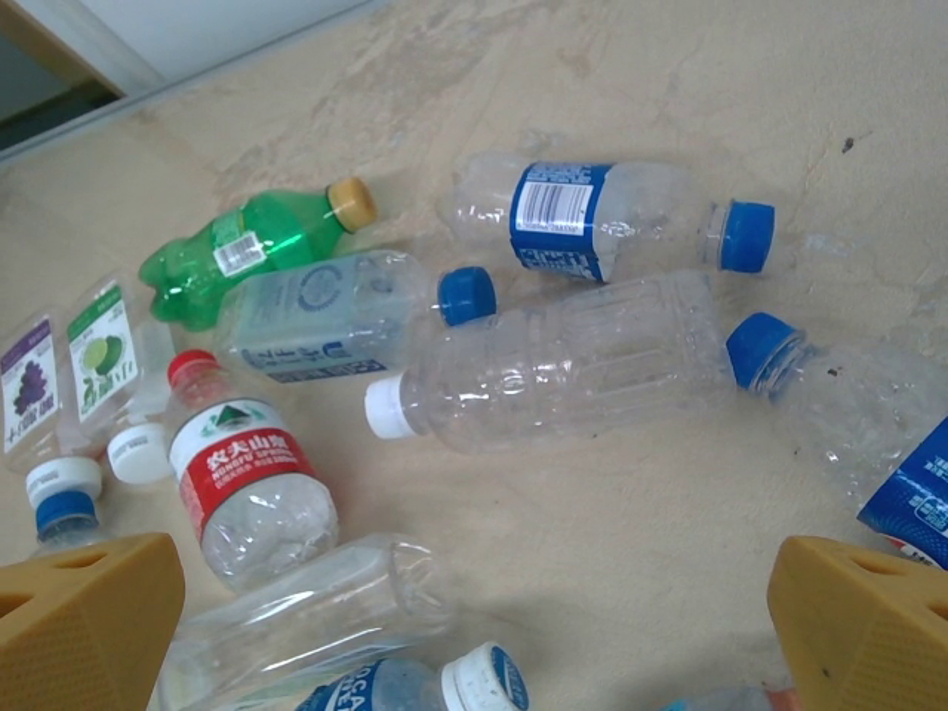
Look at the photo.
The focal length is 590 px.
Out of the yellow cap at (350, 199) and the blue-labelled bottle at (864, 406), which is closer to where the gripper's fingertips are? the blue-labelled bottle
Say right or left: where are the gripper jaws relative to the green bottle at (285, 230) in the photo? right
Is the green bottle at (285, 230) on the right-hand or left-hand side of the white cap at (479, 682) in this picture? left
Ignoring horizontal offset, is the blue-labelled bottle at (864, 406) down or up from the green bottle at (285, 230) in the frame? down
which way does the blue-labelled bottle at (864, 406) move in the image to get to the white cap at (479, 682), up or down? down
Depth check: is the yellow cap at (350, 199) closer to or farther from the camera than the white cap at (479, 682) is? Answer closer or farther. farther
